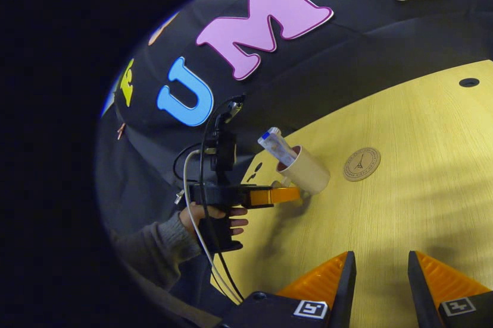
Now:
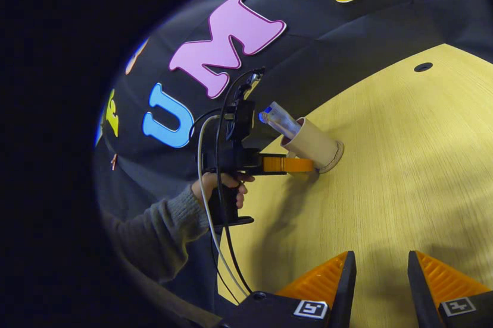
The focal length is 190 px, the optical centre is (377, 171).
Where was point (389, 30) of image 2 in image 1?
[438, 37]
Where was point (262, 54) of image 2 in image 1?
[301, 40]
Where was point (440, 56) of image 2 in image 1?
[484, 72]
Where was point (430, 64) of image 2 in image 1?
[475, 80]
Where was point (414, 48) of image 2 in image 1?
[458, 59]
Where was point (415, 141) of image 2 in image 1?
[461, 161]
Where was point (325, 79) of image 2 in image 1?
[363, 77]
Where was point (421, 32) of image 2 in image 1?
[468, 45]
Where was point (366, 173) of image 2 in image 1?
[405, 187]
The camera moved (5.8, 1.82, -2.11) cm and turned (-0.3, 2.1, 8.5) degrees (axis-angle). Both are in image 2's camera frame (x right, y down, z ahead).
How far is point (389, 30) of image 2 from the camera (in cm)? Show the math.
Same point in image 1: (438, 37)
Lens distortion: too large to triangulate
Depth ≈ 42.4 cm
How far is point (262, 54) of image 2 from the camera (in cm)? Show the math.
Same point in image 1: (301, 40)
Lens distortion: too large to triangulate
Depth ≈ 38.1 cm
